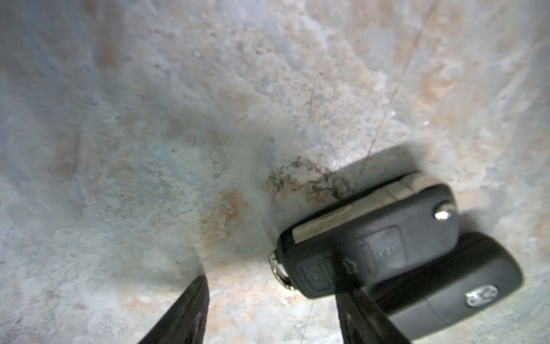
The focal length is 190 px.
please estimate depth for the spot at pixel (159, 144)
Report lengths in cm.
6.6 cm.
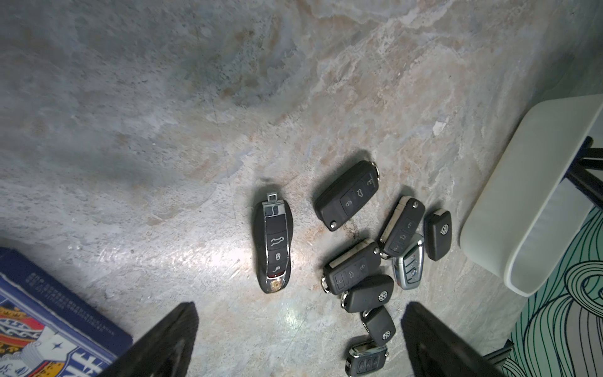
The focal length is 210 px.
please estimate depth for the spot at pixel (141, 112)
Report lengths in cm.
12.0 cm.
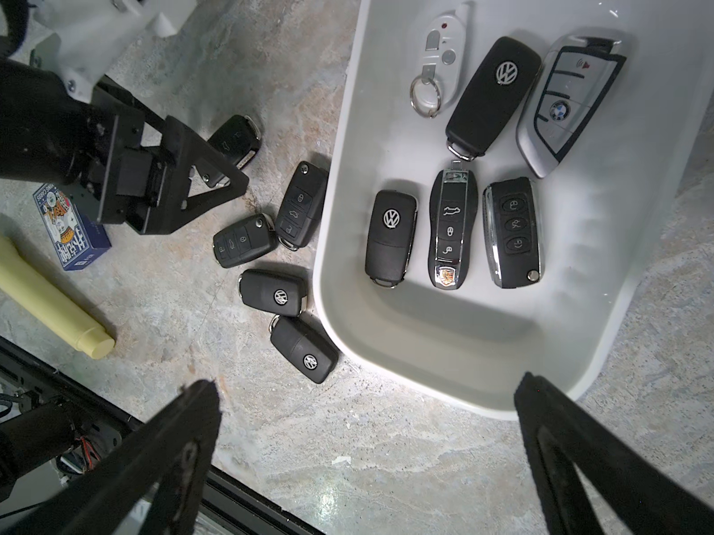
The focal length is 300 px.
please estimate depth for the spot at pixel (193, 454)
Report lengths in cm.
9.0 cm.
